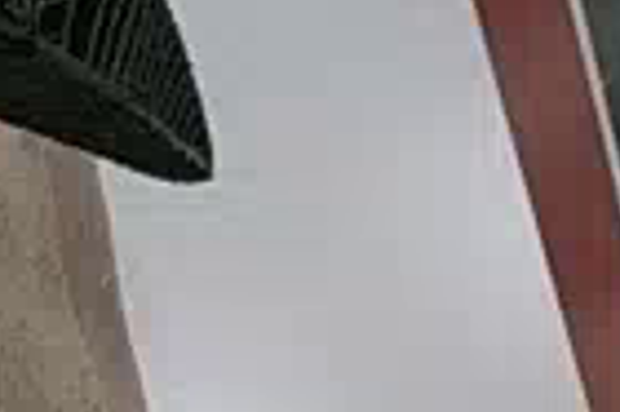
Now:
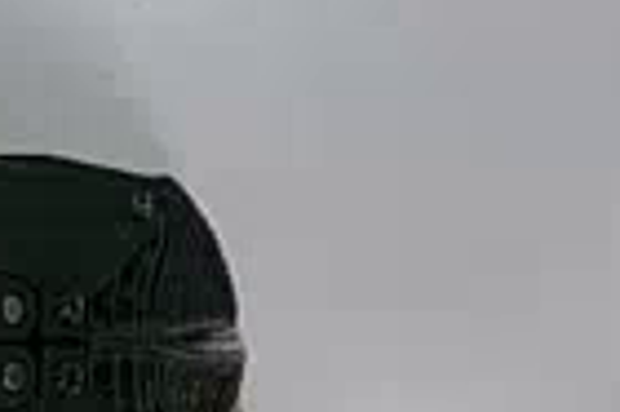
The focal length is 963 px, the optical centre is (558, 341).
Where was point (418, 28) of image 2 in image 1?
out of view
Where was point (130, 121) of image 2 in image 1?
out of view
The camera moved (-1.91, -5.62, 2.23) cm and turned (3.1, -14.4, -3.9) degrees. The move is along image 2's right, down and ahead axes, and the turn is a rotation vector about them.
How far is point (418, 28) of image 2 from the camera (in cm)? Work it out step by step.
Match in image 1: out of view, so can't triangulate
Depth by eye ≈ 28.0 cm
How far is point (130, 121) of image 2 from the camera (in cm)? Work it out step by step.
Match in image 1: out of view, so can't triangulate
Depth by eye ≈ 21.2 cm
